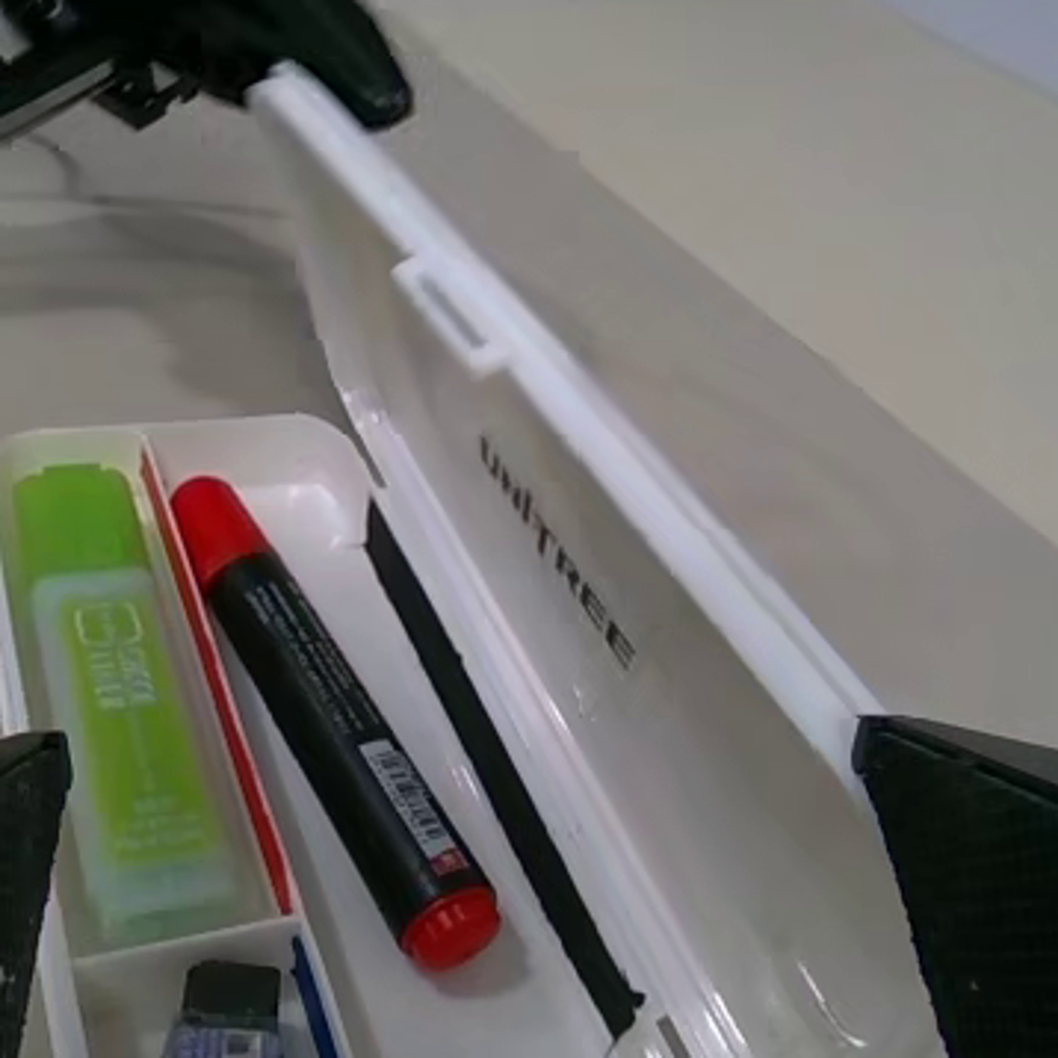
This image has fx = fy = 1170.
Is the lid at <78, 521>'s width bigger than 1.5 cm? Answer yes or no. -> yes
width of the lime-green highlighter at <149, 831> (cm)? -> 2.3 cm
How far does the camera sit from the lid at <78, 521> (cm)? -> 24.5 cm
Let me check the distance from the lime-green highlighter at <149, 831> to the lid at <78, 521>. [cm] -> 8.0 cm
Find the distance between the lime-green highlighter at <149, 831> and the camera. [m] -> 0.196 m
